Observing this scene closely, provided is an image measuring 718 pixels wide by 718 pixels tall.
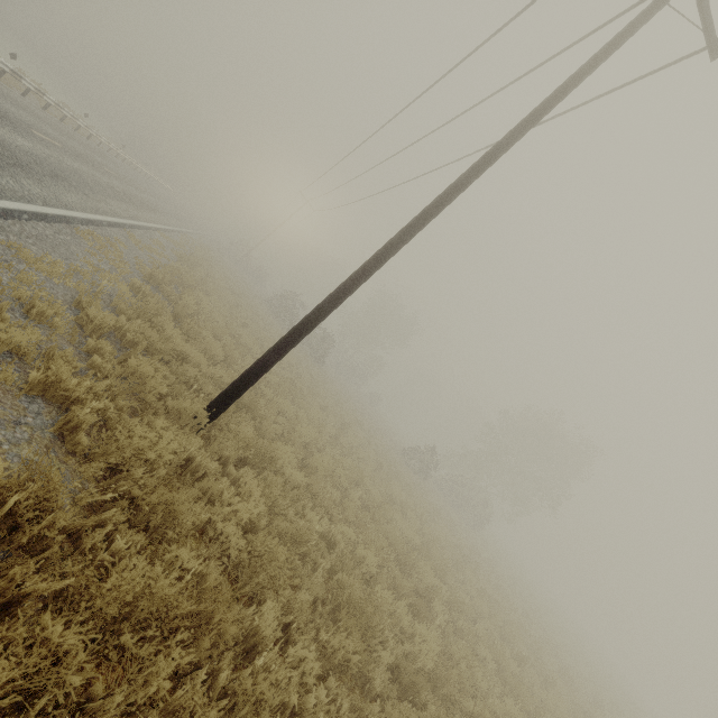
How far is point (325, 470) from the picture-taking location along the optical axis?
9703mm

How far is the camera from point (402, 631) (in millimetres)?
6516

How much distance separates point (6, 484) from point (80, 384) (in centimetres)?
184

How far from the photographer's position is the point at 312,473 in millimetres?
8945

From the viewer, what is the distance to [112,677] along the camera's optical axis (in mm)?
2793

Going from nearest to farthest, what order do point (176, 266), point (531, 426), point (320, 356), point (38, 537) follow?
point (38, 537) → point (176, 266) → point (320, 356) → point (531, 426)

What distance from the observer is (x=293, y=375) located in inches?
726

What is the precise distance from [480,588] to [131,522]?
15234 millimetres

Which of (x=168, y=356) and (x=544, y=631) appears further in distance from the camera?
(x=544, y=631)

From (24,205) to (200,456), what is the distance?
665 centimetres

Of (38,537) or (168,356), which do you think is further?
(168,356)

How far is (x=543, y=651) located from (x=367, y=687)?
14.3m

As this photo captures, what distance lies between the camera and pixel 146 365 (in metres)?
5.28

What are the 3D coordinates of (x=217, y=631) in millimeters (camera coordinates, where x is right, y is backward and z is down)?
(-1274, -3223, 2442)

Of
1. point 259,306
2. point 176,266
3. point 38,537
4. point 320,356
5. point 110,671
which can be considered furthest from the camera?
point 320,356

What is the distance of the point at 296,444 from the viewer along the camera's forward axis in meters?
9.52

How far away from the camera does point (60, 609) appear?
109 inches

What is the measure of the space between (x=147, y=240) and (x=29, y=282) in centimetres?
1125

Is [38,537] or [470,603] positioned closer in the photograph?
[38,537]

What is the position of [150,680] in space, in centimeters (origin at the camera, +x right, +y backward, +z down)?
(-148, -255, 228)
